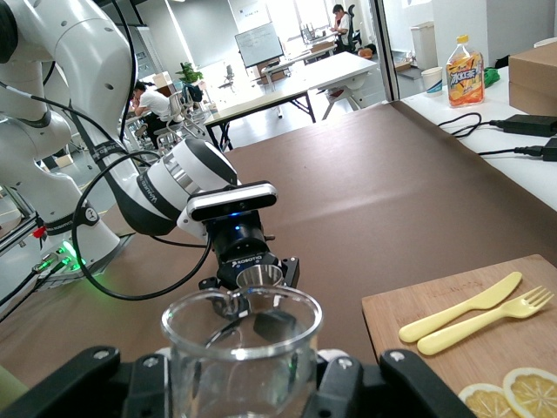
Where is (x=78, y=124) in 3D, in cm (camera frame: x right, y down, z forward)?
(-28.4, -12.0, 47.0)

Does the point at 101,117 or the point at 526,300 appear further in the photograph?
the point at 101,117

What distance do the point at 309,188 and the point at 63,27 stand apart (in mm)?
597

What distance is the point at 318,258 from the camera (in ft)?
2.008

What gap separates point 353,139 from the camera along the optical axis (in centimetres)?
109.6

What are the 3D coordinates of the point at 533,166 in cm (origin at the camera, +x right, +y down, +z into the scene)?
(48.9, -8.4, 64.4)

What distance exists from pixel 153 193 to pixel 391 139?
778 mm

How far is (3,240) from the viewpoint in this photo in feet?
4.904

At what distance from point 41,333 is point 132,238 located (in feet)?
1.133

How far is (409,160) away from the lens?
2.751ft

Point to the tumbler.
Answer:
(242, 349)

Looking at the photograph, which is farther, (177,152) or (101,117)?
(101,117)

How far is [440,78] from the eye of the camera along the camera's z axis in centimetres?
122.1

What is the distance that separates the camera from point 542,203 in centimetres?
54.5

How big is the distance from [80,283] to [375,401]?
2.979 ft

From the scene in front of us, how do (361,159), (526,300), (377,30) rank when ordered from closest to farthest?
(526,300), (361,159), (377,30)

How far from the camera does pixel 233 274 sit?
0.337 metres

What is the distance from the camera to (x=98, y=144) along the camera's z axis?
46.1 cm
